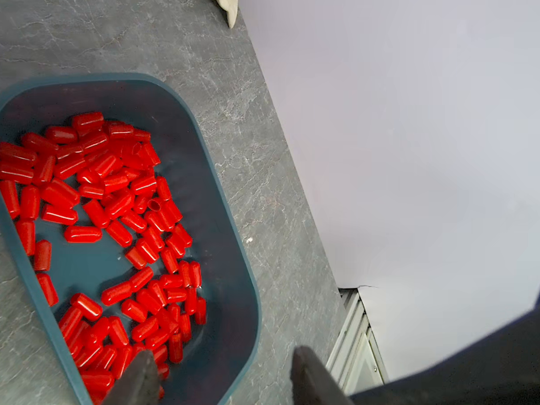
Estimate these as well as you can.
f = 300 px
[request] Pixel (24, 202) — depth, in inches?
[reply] roughly 7.1 in
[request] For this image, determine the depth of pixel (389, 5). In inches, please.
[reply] roughly 18.5 in
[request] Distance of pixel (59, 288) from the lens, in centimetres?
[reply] roughly 19.4 cm
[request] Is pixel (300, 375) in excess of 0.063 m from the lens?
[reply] yes
